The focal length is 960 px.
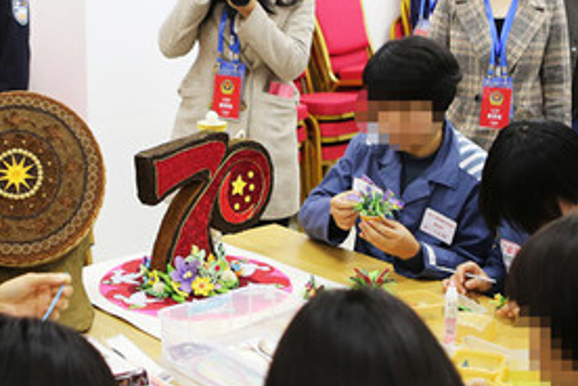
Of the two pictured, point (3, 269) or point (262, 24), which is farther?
point (262, 24)

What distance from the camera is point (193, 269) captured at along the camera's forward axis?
2.24 metres

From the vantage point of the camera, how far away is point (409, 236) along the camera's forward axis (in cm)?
228

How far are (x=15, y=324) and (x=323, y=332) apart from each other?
0.33 meters

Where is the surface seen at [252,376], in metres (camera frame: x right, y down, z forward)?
(-0.07, 0.32, 1.68)

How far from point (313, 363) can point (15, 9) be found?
118 inches

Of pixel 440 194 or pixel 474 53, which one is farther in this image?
pixel 474 53

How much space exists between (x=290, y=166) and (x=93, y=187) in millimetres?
1329

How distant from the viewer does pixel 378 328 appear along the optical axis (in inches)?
36.8

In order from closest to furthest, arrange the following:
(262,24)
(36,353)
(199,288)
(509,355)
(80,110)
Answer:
1. (36,353)
2. (509,355)
3. (199,288)
4. (262,24)
5. (80,110)

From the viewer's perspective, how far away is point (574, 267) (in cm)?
120

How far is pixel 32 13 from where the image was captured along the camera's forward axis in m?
4.36

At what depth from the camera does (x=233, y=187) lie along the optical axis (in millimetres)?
2460

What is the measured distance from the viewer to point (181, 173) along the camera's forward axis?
7.32ft

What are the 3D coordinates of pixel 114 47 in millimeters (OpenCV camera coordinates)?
(-771, -641, 4174)

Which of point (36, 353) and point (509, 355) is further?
point (509, 355)

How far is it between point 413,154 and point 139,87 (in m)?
2.09

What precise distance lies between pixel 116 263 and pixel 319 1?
10.8ft

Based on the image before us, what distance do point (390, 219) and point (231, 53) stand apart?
1023mm

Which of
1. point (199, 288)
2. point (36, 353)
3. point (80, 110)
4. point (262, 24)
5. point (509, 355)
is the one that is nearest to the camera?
point (36, 353)

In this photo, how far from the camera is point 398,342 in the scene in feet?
3.05

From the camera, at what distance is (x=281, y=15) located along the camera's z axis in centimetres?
322

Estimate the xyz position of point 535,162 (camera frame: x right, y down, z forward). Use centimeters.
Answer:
(47, -6, 190)
